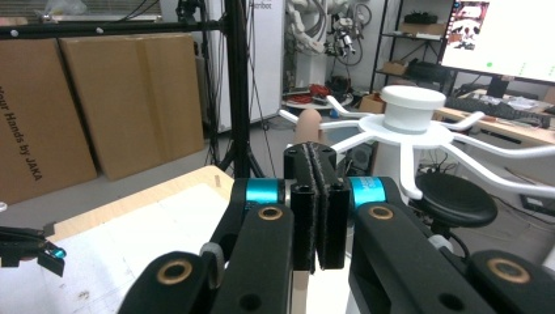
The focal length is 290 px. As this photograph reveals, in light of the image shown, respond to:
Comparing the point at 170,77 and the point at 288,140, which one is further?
the point at 288,140

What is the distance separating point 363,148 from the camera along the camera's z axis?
1716 millimetres

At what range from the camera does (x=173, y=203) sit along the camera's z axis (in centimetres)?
72.5

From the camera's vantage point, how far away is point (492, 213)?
102.7 centimetres

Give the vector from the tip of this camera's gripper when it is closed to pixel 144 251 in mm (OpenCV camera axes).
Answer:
(-285, 191, 473)

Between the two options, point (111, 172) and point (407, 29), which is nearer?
point (111, 172)

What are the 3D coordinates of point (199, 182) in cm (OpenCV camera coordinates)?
(-22.9, 7.7, 83.5)

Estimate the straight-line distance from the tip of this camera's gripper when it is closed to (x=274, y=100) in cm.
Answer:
267.1

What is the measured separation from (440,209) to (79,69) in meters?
1.925

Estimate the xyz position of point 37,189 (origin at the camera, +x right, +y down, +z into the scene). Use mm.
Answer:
(-1474, 201, 1729)

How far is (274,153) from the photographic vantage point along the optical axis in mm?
2368

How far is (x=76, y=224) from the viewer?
670mm

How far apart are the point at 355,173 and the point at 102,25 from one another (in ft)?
4.966

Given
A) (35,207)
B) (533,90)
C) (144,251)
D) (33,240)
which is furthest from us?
(533,90)

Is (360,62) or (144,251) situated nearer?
(144,251)

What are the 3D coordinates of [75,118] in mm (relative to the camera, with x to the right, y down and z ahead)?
(-1250, -234, 1741)

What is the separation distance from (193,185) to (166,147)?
1430 mm

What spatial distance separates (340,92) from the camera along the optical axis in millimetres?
3284

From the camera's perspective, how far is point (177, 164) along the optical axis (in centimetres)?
215.5

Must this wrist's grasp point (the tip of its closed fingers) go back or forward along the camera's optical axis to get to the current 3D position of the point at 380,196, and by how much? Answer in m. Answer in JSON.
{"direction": "back", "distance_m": 0.027}

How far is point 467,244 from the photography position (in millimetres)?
1484

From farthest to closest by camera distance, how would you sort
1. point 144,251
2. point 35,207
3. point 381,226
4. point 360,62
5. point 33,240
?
point 360,62
point 35,207
point 144,251
point 33,240
point 381,226

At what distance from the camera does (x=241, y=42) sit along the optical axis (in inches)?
54.14

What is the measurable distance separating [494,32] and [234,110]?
1338 mm

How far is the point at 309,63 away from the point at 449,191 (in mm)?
2308

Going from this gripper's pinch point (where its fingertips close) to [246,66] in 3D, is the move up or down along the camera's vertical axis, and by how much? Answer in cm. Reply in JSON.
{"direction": "up", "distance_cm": 47.4}

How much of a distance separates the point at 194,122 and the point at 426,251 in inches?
89.82
